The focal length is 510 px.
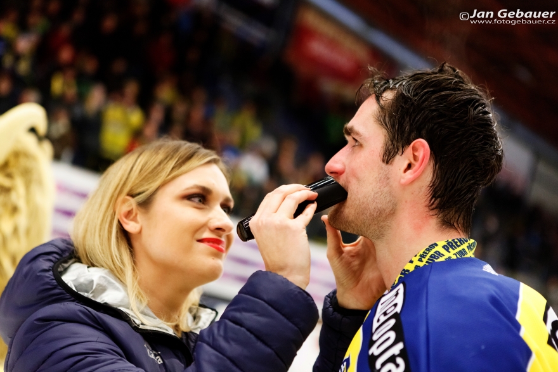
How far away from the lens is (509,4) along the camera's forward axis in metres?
2.75

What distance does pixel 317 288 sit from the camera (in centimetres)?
528

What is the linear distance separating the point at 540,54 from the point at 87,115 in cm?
614

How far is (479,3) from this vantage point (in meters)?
3.24

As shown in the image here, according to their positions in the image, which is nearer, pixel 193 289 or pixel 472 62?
pixel 193 289

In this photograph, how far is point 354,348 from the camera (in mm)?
1220

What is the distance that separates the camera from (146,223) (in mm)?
1771

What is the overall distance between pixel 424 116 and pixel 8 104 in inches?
186

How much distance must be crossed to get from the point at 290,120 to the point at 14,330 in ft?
28.2

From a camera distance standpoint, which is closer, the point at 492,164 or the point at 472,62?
the point at 492,164

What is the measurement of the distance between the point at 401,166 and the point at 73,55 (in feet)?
17.8

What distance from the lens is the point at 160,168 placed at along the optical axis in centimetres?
182

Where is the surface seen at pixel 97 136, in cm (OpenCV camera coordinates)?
(-196, -54, 552)

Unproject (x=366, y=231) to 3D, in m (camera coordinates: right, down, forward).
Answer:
(0.25, 0.13, 1.43)

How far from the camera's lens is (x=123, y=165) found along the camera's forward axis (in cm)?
191

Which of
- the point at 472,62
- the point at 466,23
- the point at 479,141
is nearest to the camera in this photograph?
the point at 479,141

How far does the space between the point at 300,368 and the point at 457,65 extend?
487cm

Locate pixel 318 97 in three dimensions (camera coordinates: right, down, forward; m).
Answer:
(0.81, -1.79, 10.37)

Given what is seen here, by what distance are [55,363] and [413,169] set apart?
1.03 meters

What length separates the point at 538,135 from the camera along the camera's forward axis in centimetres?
1108

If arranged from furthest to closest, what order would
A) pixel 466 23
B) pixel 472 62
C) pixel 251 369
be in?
pixel 472 62 → pixel 466 23 → pixel 251 369

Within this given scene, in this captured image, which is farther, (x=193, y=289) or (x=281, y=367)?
(x=193, y=289)

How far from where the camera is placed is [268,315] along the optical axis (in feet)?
3.87
